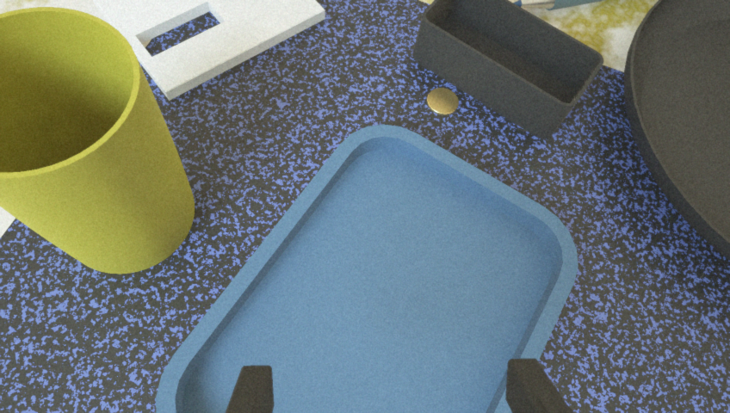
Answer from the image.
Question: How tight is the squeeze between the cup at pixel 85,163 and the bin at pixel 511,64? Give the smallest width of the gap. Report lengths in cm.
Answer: 16

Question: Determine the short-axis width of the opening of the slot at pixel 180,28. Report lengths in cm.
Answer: 2

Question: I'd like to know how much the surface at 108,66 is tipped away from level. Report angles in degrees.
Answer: 90

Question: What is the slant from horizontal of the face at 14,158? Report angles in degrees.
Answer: 89

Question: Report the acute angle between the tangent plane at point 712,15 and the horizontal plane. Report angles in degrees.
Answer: 27

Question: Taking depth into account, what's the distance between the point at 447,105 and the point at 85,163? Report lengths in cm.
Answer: 21

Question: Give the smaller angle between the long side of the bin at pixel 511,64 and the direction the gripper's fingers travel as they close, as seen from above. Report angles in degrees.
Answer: 38

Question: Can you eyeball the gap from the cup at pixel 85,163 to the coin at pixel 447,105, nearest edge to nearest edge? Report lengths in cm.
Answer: 15

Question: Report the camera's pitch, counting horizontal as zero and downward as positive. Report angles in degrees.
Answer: 64

